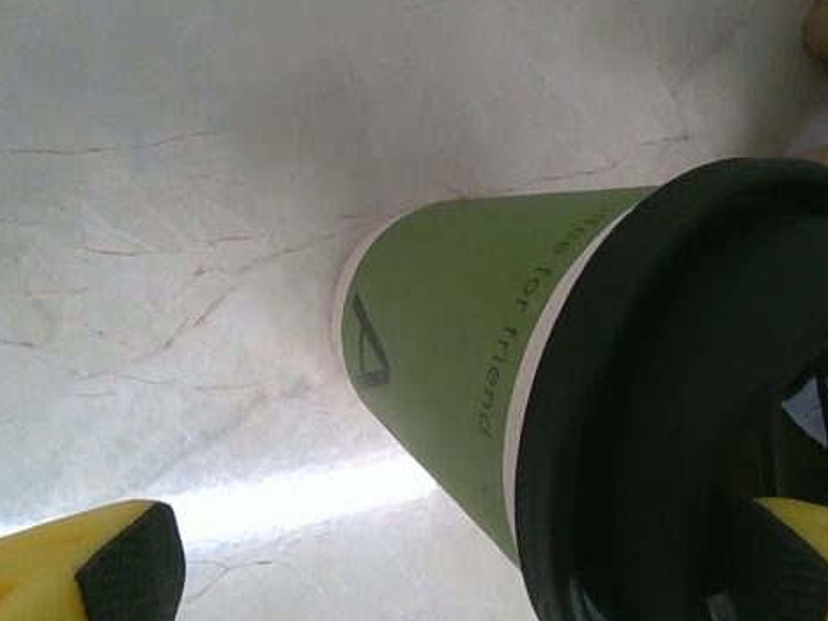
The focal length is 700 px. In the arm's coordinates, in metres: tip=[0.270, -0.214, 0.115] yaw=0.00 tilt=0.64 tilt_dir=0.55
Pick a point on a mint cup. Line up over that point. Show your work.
Mint cup: at (581, 358)
Going straight down, the gripper lands at: (238, 369)
Error right in the picture: about 0.016 m
Error up in the picture: about 0.024 m
Picture right, in the arm's axes = (cos(yaw), sin(yaw)) = (cos(0.00), sin(0.00)) = (1.000, 0.000)
Picture up, in the arm's axes = (-sin(yaw), cos(yaw)) = (0.000, 1.000)
Move = error right * picture right + error up * picture up = 0.016 * (1.000, 0.000) + 0.024 * (0.000, 1.000) = (0.016, 0.024) m
Target = tip + move = (0.270, -0.214) + (0.016, 0.024) = (0.286, -0.190) m
Distance to move = sqrt(0.016^2 + 0.024^2) = 0.029 m
Already lined up (within 0.02 m)? 0.029 >= 0.02, so no
